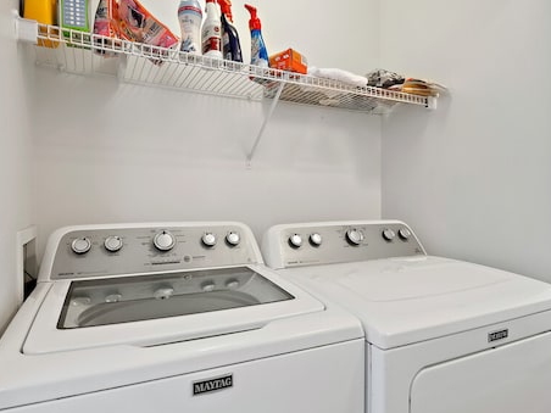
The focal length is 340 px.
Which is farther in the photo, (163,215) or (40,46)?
(163,215)

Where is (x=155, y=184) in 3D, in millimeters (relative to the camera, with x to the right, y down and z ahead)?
(-556, -99, 1552)

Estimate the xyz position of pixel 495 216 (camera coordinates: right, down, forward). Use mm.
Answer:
(987, 46, 1526)

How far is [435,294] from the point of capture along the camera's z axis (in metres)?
1.08

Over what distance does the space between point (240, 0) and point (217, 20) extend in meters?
0.52

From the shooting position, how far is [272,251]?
4.80ft

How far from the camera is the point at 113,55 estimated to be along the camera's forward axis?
1282 mm

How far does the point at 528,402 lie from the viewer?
106 centimetres

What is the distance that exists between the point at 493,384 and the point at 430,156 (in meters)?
1.19

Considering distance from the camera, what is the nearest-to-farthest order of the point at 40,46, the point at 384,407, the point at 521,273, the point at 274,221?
the point at 384,407 < the point at 40,46 < the point at 521,273 < the point at 274,221

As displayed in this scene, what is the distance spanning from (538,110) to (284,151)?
112 cm

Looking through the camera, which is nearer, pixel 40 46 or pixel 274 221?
pixel 40 46

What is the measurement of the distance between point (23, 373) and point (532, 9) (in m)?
2.01

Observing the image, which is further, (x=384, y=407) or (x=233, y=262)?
(x=233, y=262)

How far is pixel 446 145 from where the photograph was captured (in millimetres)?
1758

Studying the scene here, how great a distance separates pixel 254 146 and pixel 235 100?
0.25 m

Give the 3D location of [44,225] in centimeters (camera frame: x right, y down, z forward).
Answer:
(-95, 8, 137)

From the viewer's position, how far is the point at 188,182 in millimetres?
1620

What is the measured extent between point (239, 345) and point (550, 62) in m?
1.56

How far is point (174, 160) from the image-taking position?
160 cm

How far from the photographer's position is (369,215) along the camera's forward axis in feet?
6.97

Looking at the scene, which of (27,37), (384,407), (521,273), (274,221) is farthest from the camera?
(274,221)

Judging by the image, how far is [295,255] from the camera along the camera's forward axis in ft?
4.83
